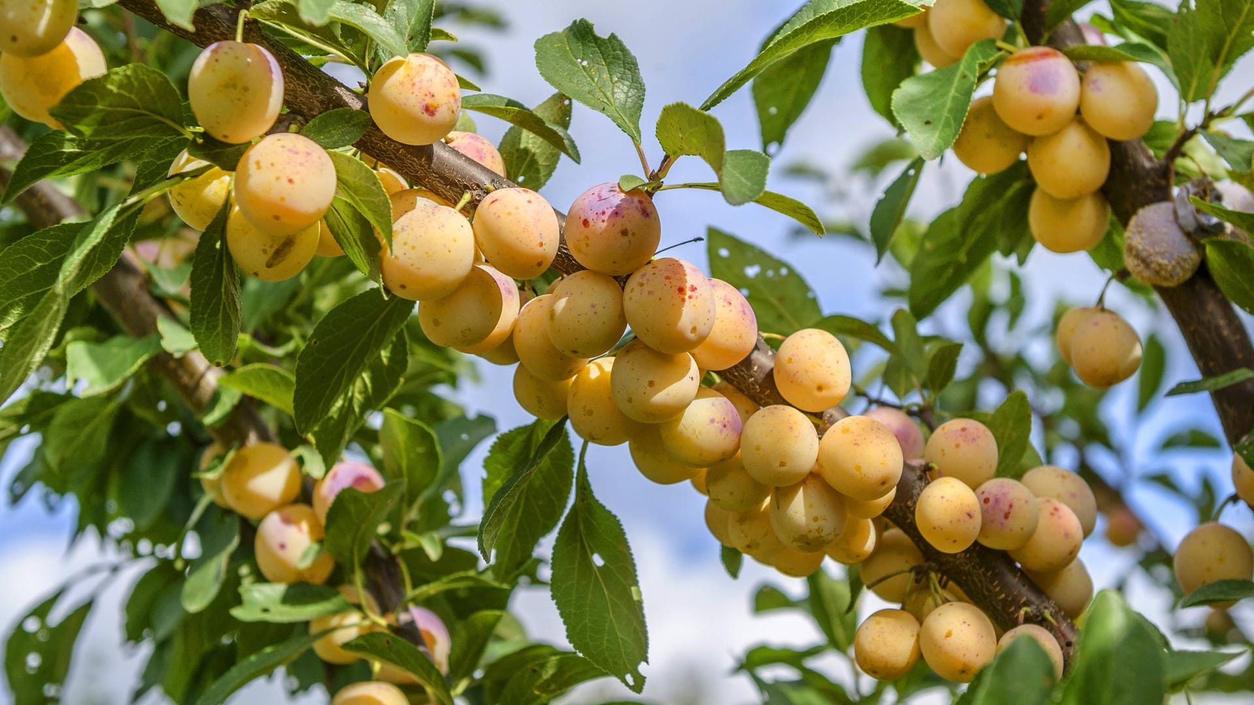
<question>Check the length of the green leaf at 598,589.</question>
<answer>68 mm</answer>
<question>Tell me the distance from the camera to the green leaf at 598,589.</question>
<answer>479 mm</answer>
